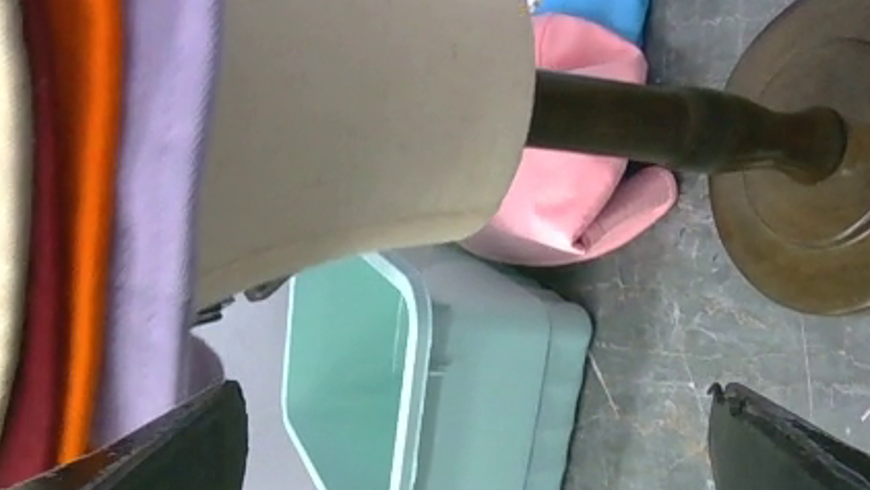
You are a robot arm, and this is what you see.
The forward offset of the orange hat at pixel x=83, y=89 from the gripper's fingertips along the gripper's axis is 31 mm.
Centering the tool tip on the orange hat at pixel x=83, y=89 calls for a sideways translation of 64 mm to the left.
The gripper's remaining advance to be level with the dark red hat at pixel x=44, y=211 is 16 mm.
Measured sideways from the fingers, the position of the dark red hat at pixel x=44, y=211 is 71 mm to the left.
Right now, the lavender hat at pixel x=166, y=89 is 77 mm from the gripper tips.
